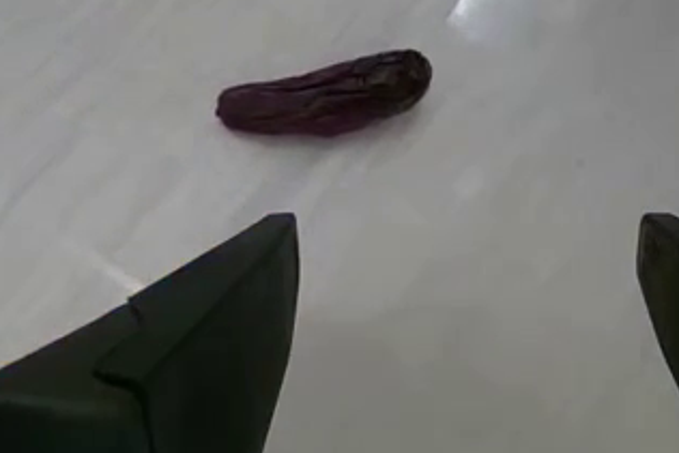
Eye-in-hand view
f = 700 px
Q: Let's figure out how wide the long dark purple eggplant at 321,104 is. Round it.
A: 2 cm
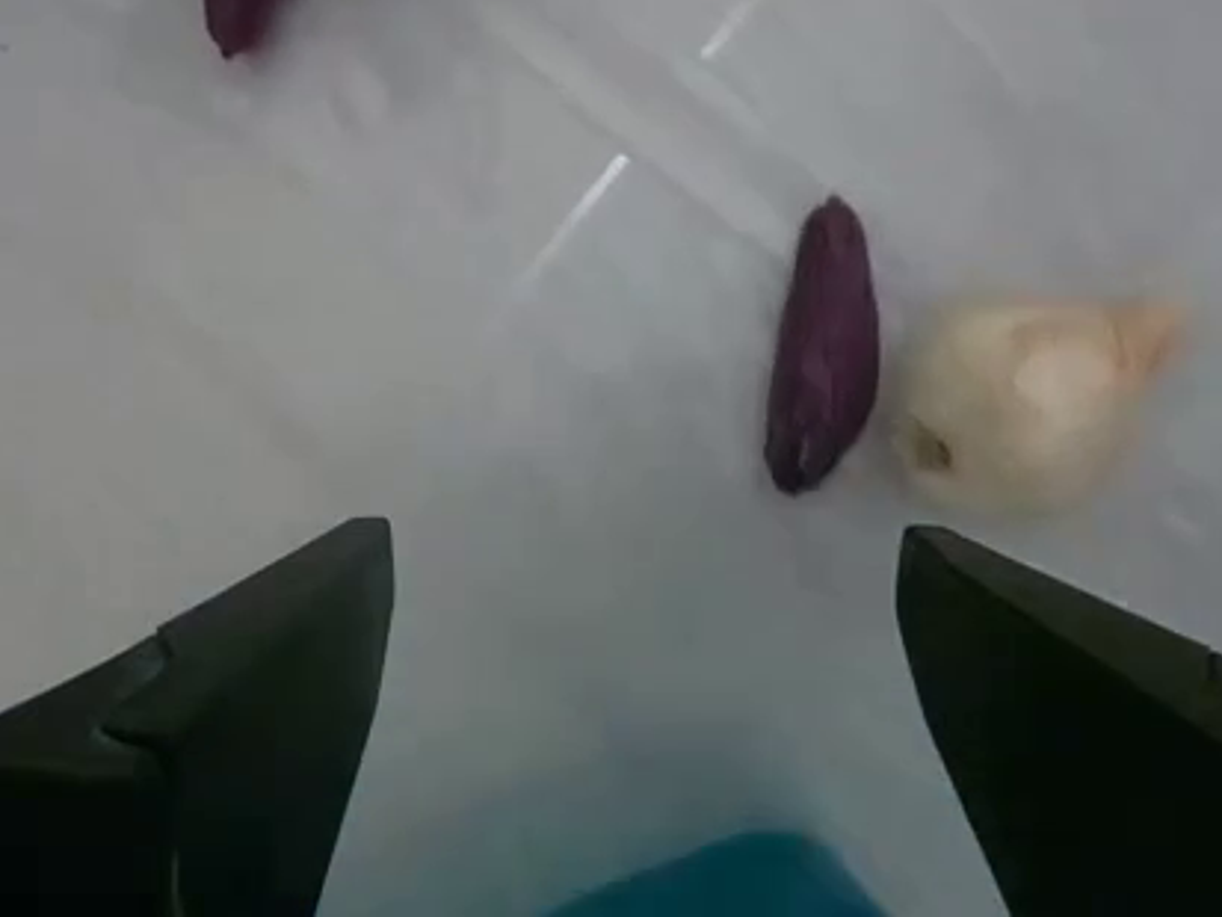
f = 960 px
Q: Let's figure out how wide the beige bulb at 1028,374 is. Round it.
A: 4 cm
